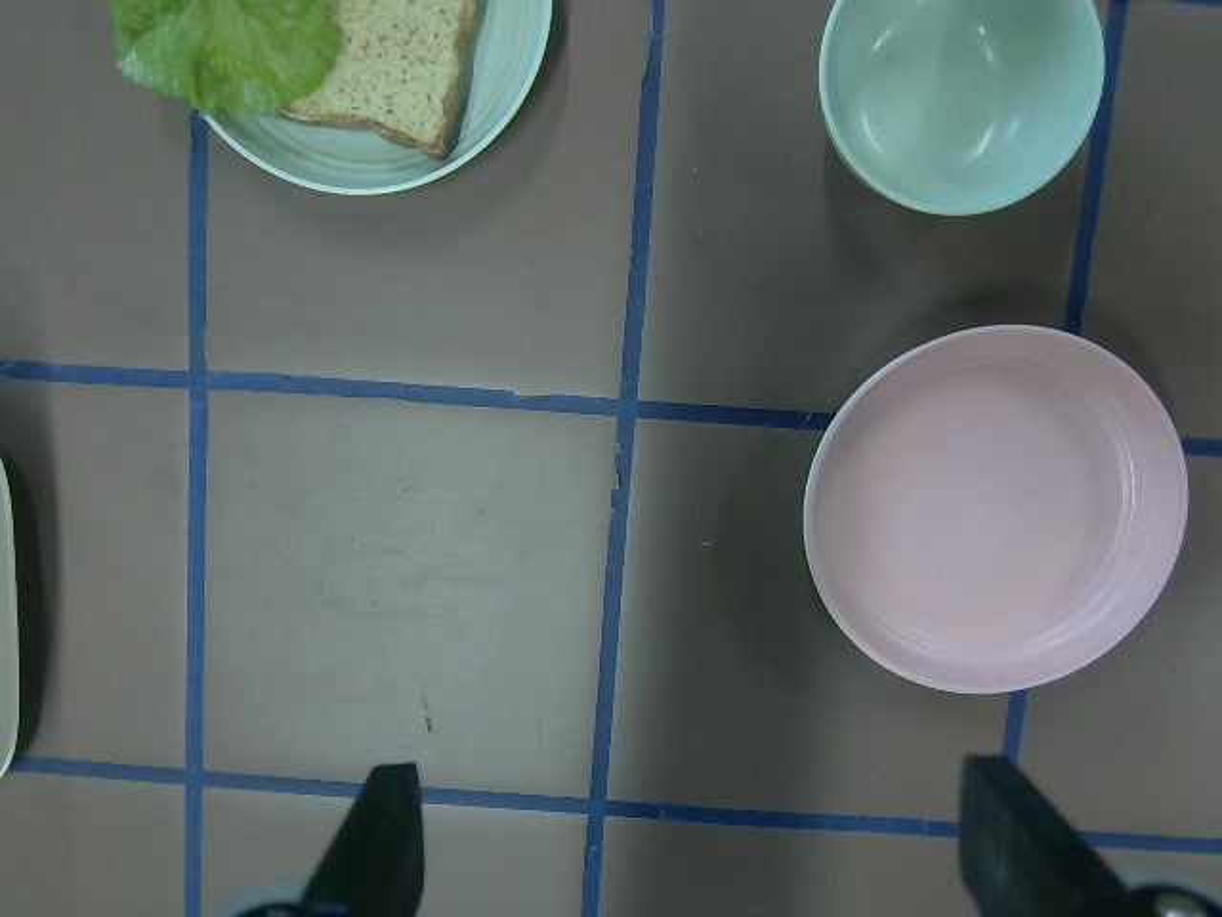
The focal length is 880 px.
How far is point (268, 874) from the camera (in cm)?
53.4
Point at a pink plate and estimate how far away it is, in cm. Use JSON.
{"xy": [999, 482], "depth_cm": 49.6}
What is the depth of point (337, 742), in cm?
52.2
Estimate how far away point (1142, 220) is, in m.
0.482
